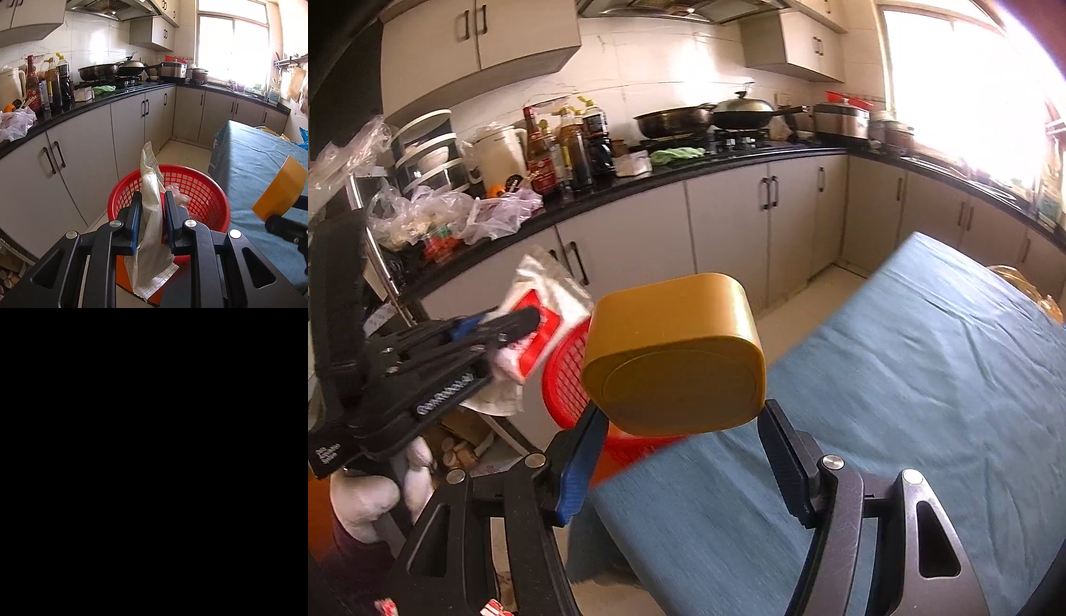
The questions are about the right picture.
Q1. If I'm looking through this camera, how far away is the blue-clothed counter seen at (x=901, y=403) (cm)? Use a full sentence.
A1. Measured from the camera, the blue-clothed counter seen at (x=901, y=403) is 18.9 cm away.

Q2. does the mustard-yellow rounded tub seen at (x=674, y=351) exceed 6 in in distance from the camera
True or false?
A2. False.

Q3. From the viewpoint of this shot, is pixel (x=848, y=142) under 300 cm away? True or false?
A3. True.

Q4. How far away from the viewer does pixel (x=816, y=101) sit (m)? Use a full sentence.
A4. Pixel (x=816, y=101) is at a depth of 1.486 m.

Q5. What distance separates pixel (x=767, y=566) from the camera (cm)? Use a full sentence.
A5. Along the camera's viewing axis, pixel (x=767, y=566) is 12.4 cm out.

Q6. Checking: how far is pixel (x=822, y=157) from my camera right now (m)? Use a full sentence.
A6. Pixel (x=822, y=157) has a depth from the camera of 1.072 m.

